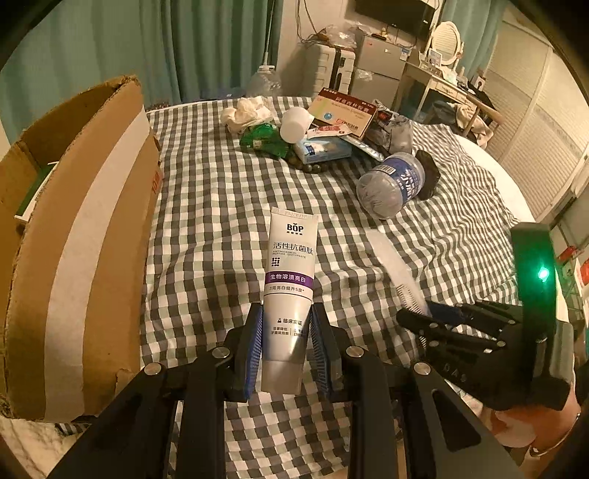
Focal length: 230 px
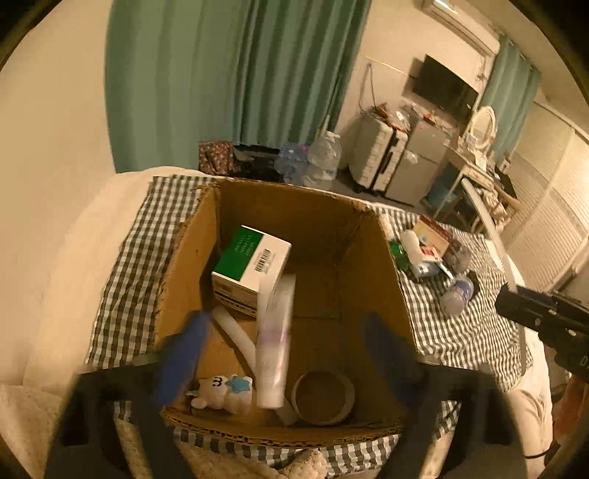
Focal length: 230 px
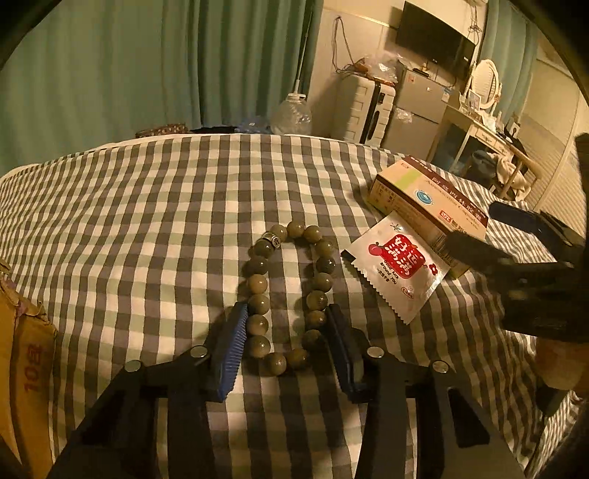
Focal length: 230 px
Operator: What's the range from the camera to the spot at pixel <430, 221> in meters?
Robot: About 0.144 m.
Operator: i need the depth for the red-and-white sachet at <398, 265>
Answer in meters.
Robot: About 0.139 m.
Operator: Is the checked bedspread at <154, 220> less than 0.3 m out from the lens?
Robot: Yes.
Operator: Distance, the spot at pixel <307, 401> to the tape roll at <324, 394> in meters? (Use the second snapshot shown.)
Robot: About 0.025 m.
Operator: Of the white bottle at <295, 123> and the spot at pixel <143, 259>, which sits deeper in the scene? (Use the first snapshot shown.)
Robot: The white bottle at <295, 123>.
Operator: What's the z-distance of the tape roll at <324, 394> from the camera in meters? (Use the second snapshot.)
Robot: About 0.256 m.
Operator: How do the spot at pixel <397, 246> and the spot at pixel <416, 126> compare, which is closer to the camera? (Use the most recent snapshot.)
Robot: The spot at pixel <397, 246>.
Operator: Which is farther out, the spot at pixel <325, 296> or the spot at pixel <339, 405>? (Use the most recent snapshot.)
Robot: The spot at pixel <325, 296>.
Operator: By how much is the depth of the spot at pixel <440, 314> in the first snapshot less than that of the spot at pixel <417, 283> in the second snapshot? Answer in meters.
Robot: 0.251 m.
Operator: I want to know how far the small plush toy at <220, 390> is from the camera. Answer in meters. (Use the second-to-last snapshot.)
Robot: About 0.204 m.
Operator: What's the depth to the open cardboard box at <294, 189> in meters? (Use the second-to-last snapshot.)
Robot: About 0.278 m.
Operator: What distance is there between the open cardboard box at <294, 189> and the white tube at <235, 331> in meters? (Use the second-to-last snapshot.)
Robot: About 0.201 m.
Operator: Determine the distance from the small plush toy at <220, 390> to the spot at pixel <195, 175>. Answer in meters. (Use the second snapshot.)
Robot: About 0.461 m.
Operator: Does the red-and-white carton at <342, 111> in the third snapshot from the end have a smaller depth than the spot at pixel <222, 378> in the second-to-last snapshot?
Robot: No.
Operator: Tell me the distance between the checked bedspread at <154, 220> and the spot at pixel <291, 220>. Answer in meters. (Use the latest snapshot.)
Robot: About 0.097 m.
